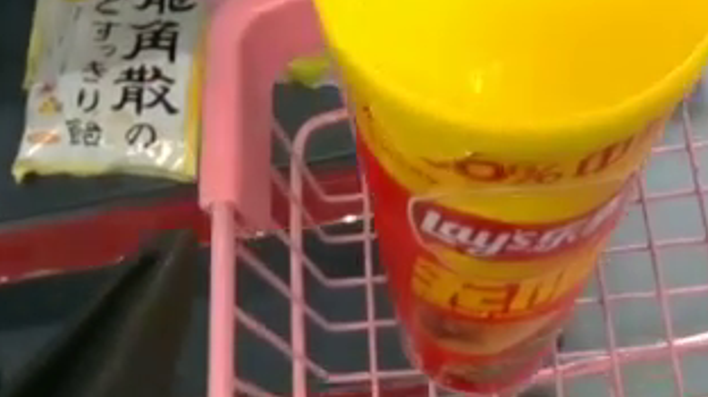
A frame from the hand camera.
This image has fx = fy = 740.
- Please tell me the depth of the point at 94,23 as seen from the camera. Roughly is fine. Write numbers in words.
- Fifty-four centimetres
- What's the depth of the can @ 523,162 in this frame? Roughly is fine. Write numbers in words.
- Twelve centimetres
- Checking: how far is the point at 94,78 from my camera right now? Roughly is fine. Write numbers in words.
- Fifty-two centimetres
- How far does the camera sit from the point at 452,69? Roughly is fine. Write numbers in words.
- Eleven centimetres
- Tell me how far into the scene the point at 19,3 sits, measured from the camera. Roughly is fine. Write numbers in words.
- Sixty centimetres
